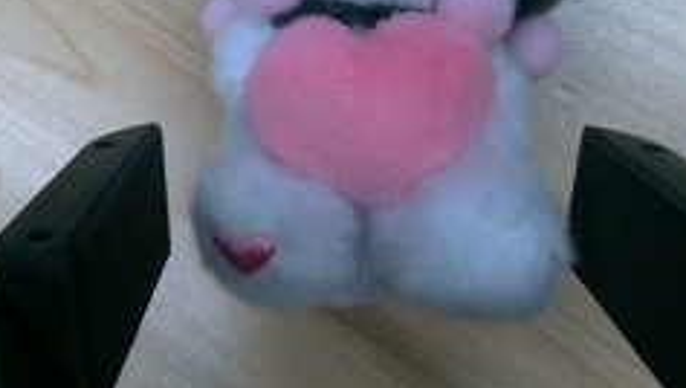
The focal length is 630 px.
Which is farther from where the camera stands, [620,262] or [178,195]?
[178,195]

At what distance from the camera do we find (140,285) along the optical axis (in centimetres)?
8.8

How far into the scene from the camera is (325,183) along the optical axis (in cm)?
8.0

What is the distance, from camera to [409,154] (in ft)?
0.253

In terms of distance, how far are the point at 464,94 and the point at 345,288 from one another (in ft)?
0.098

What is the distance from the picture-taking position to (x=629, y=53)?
125mm

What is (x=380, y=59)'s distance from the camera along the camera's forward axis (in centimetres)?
7.7

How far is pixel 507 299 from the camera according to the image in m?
0.079

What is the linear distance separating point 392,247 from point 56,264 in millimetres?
39

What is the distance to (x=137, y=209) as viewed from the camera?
0.086 metres

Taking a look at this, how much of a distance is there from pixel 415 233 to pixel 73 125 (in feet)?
0.276

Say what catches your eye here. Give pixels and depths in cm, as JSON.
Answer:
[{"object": "plush keychain toy", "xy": [377, 44], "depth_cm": 7.8}]

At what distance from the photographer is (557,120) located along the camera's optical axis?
0.127 meters

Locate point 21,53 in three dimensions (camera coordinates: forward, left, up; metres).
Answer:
(0.127, 0.067, 0.029)

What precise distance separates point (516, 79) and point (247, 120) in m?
0.035

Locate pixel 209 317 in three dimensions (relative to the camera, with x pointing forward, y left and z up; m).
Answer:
(0.131, 0.028, -0.025)

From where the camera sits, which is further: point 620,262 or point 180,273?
point 180,273
